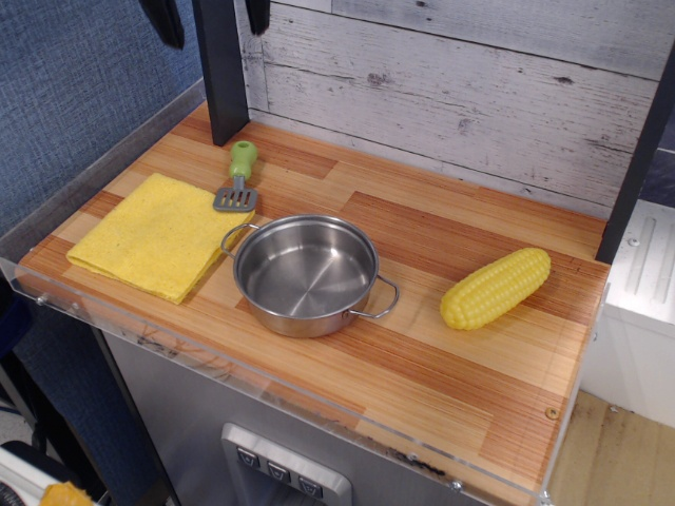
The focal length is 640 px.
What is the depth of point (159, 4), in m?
0.383
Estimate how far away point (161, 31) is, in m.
0.397
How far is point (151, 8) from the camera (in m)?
0.384
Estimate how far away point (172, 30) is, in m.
0.398
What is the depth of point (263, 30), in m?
0.408
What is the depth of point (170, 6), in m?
0.398
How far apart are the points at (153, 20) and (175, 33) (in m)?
0.016
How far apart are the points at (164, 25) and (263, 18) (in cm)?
6.1
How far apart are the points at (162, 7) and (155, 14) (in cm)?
0.6
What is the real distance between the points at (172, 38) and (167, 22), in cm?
1.2
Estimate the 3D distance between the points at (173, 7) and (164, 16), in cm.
2.4
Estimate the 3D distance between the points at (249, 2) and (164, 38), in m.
0.059
